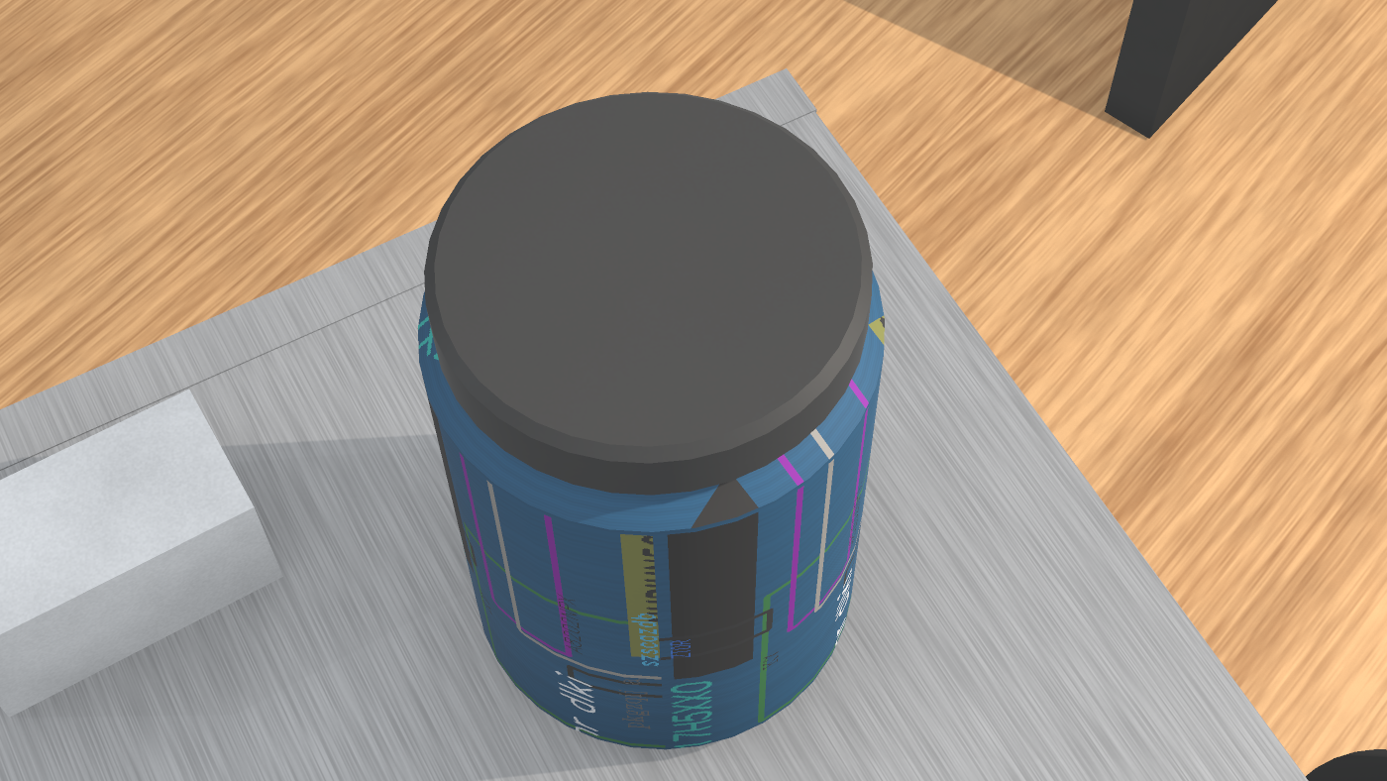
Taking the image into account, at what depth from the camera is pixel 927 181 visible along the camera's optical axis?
5.811 feet

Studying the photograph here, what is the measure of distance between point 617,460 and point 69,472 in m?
0.161

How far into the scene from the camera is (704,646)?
386 mm

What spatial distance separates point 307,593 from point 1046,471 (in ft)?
0.566

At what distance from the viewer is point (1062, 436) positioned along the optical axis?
1.637m

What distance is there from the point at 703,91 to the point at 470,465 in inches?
59.17

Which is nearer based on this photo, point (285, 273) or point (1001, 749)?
point (1001, 749)

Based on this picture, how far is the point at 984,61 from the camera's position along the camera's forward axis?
1841 millimetres

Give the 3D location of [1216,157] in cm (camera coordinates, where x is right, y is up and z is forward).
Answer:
(46.3, 20.7, 178.2)

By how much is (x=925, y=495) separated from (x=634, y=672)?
0.336 feet

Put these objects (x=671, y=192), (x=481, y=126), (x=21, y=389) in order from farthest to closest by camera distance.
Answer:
(x=481, y=126) > (x=21, y=389) > (x=671, y=192)

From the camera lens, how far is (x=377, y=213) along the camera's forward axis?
175.9 cm

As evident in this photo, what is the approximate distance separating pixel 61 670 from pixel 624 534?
0.161m

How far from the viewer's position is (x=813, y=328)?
339 mm

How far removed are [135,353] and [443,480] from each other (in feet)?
0.278

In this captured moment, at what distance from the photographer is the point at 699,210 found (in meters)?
0.352

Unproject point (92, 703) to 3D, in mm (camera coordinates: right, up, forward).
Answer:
(-132, -69, 442)

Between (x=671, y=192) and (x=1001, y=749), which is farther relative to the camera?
(x=1001, y=749)

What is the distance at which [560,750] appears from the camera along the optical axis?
0.436 m

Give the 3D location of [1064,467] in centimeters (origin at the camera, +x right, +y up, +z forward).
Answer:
(8.7, -1.8, 47.0)

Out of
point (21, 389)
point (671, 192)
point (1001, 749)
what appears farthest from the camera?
point (21, 389)

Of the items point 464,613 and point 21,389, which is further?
point 21,389

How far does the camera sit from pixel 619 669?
394 millimetres
